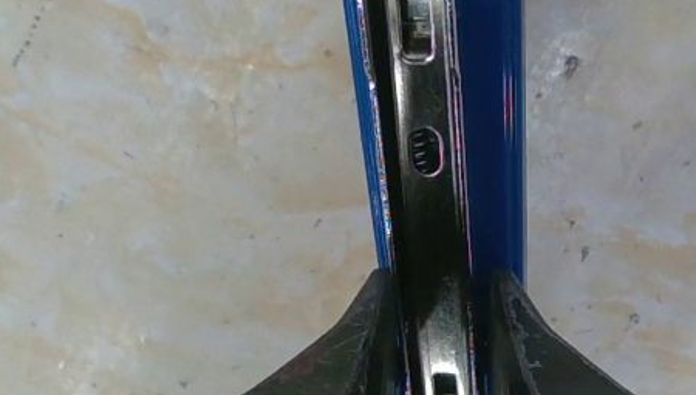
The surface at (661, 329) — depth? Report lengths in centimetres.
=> 19.9
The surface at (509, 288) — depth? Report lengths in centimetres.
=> 12.3
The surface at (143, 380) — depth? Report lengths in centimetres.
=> 22.5
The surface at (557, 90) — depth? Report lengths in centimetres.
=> 17.4
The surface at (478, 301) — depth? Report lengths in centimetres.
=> 12.9
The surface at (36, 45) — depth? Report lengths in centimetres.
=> 18.6
